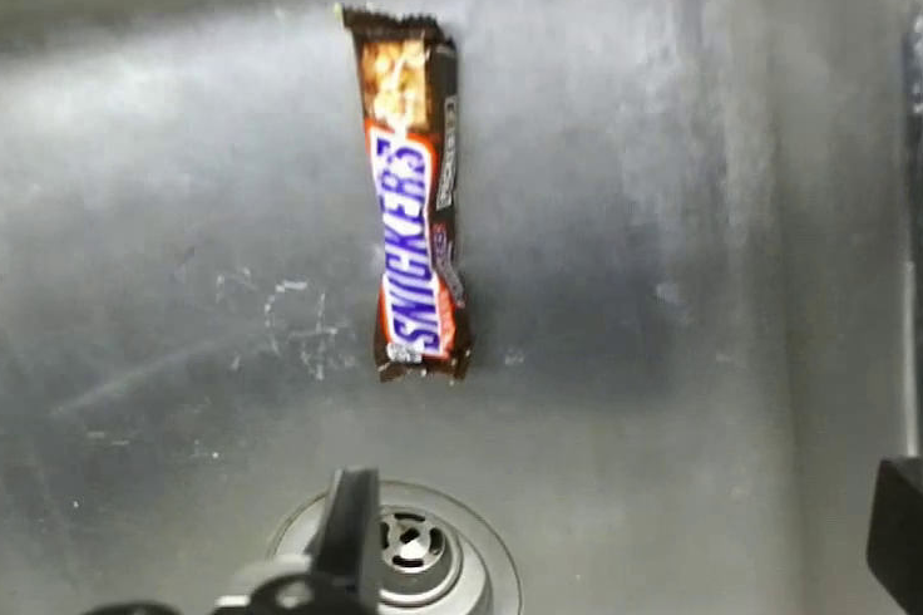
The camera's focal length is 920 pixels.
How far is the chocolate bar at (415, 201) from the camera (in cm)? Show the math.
Physical size ≈ 12.4 cm
Edge pixels: (396, 16), (434, 370)
Apparent size = sqrt((434 - 396)^2 + (370 - 16)^2) = 356 px
Depth = focal length * physical size / apparent size = 920 * 12.4 / 356 = 32.0 cm
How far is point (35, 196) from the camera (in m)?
0.346
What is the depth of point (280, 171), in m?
0.337
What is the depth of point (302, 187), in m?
0.339
